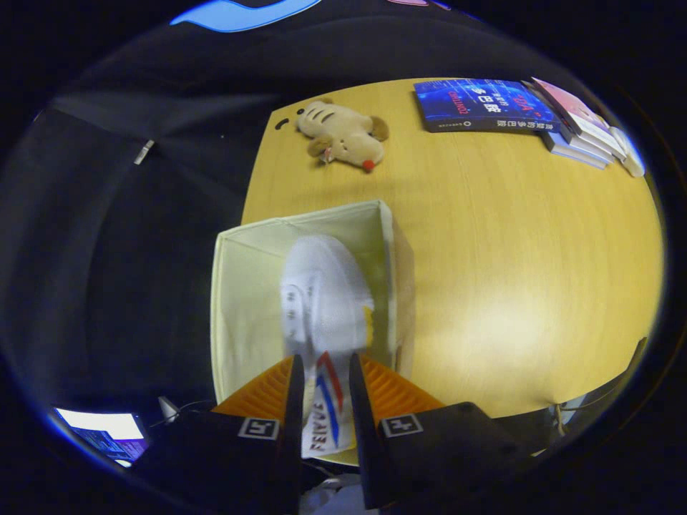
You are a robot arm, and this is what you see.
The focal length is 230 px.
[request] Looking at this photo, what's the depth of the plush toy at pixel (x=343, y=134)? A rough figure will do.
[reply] 35 cm
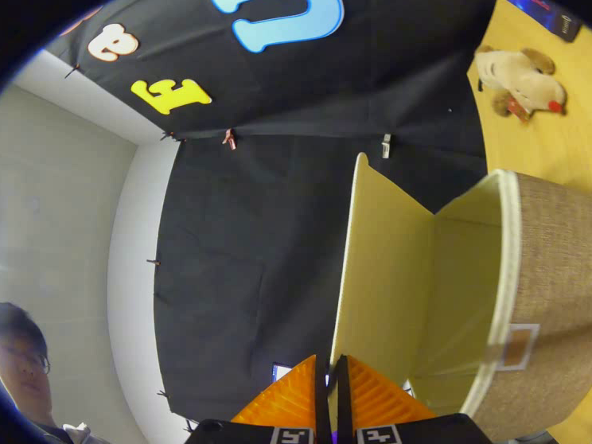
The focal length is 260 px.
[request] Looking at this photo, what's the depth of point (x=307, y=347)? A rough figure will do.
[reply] 92 cm
